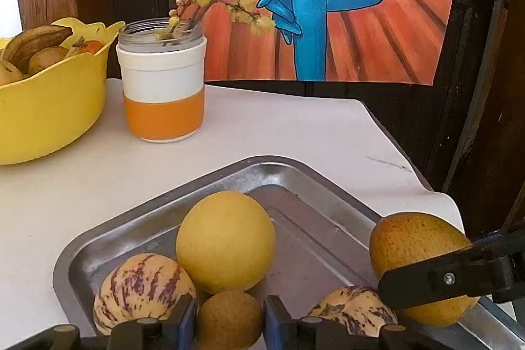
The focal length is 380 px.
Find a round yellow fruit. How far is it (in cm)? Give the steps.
Pixel: (224, 246)
Edge pixels: (196, 204), (257, 282)
Span in pixels = √((257 - 196)² + (282 - 204)²) = 99 px
True span ≈ 5.3 cm
Depth = focal length × true span / span in pixels = 380 × 5.3 / 99 = 20.3 cm
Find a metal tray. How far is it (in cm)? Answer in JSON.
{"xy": [323, 228], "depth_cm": 25.7}
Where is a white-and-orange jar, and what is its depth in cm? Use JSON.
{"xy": [162, 73], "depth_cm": 29.8}
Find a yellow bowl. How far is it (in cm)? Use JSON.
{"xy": [27, 119], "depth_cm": 26.8}
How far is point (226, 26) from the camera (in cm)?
61.7
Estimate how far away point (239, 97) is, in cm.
42.9
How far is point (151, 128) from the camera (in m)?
0.334
